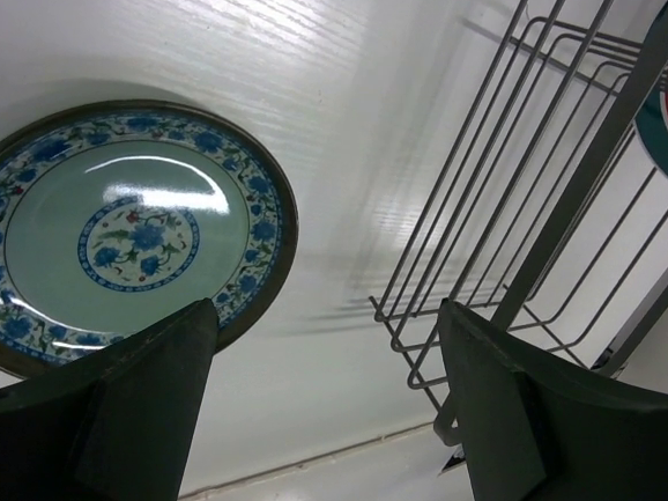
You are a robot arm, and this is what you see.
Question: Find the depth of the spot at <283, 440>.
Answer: About 0.38m.

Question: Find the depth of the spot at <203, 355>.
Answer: About 0.14m.

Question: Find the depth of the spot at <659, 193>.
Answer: About 0.52m.

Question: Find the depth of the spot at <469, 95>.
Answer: About 0.28m.

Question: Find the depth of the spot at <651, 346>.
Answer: About 0.92m.

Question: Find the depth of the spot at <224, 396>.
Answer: About 0.31m.

